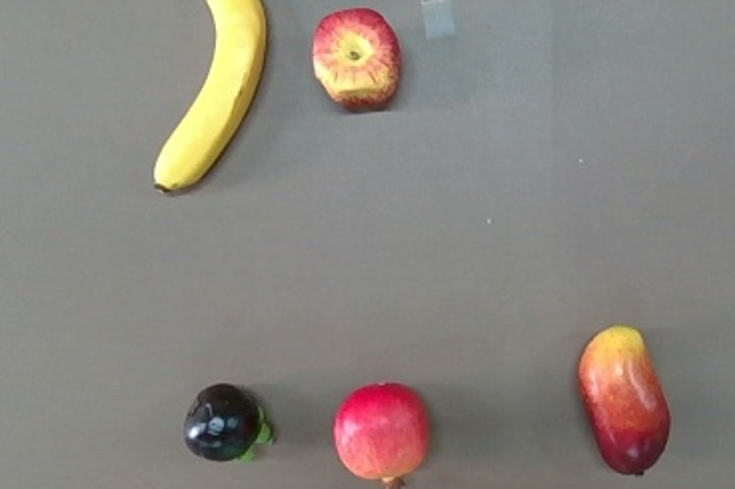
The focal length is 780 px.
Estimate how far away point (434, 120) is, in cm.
63.3
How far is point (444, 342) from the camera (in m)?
0.656
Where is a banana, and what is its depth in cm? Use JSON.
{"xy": [194, 146], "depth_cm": 61.1}
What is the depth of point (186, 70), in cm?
63.1
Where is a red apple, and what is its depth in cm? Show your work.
Location: (354, 42)
Edges: (356, 8), (356, 108)
Apparent span = 108 - 8 = 100 px
Real span ~ 7.2 cm
Distance = focal length * real span / apparent span = 780 * 7.2 / 100 = 56.2 cm
